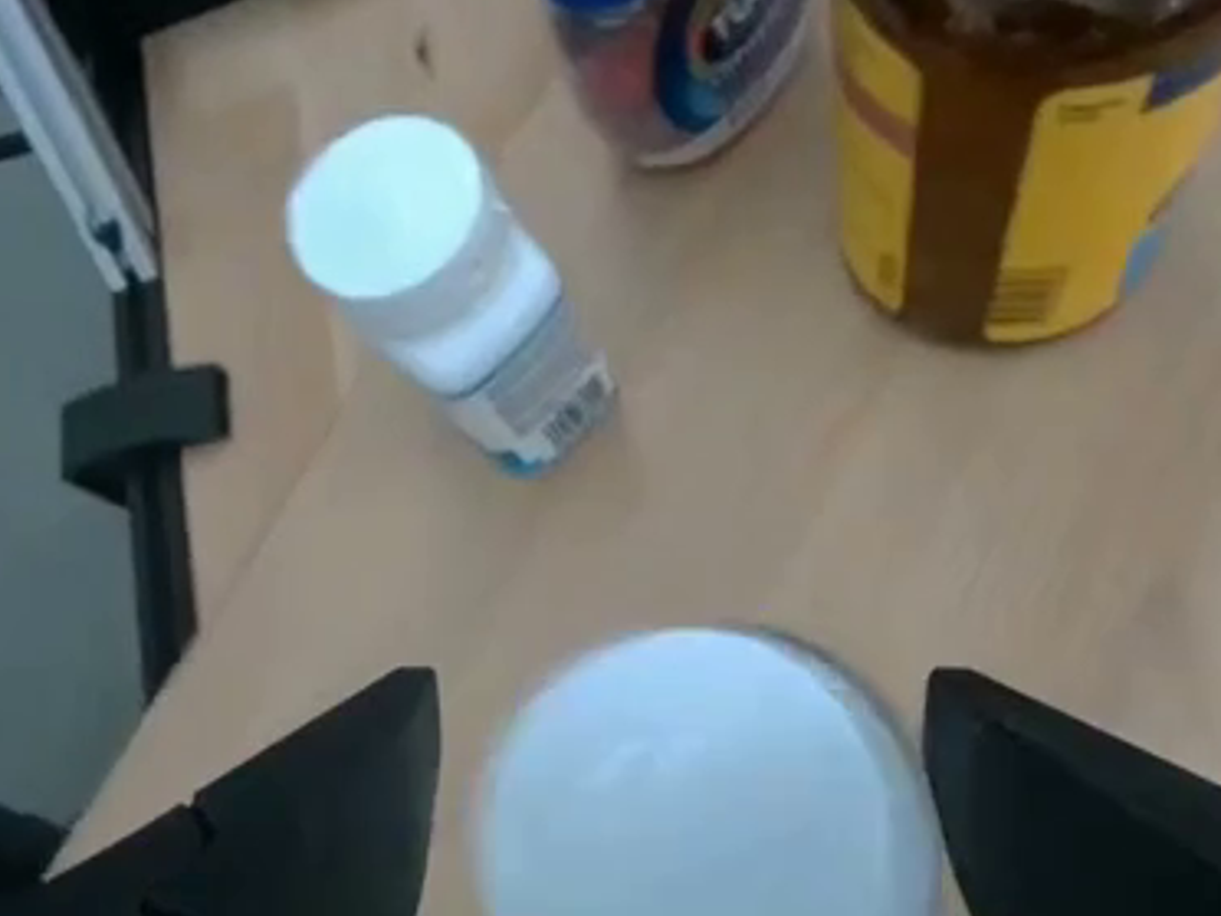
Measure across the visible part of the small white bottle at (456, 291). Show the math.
Physical size ~ 3.6 cm
Endpoints: (386, 354), (523, 232)
Size in pixels = sqrt((523 - 386)**2 + (354 - 232)**2) = 183 px
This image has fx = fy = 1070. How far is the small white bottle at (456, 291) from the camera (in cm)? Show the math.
Depth = focal length * physical size / size in pixels = 1070 * 3.6 / 183 = 21.0 cm
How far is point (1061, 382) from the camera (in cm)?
24.2
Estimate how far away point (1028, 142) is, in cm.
17.3
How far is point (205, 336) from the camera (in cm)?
35.8
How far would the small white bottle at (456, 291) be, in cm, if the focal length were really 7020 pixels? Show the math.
Depth = focal length * physical size / size in pixels = 7020 * 3.6 / 183 = 138.1 cm
